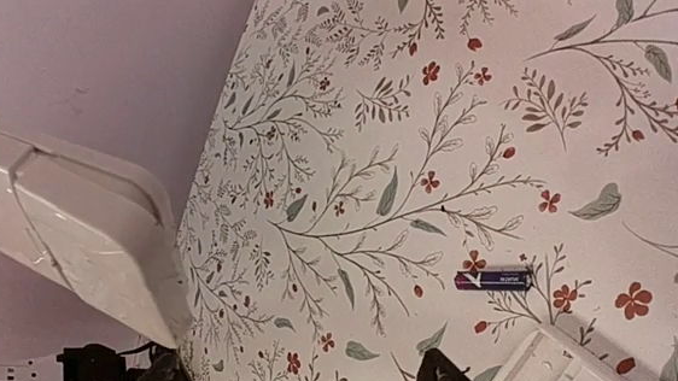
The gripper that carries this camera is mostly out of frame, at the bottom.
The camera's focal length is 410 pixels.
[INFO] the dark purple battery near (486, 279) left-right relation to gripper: right
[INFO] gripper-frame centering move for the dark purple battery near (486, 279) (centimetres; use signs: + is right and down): (9.9, 4.9)
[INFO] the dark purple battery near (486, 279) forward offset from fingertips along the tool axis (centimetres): 8.5
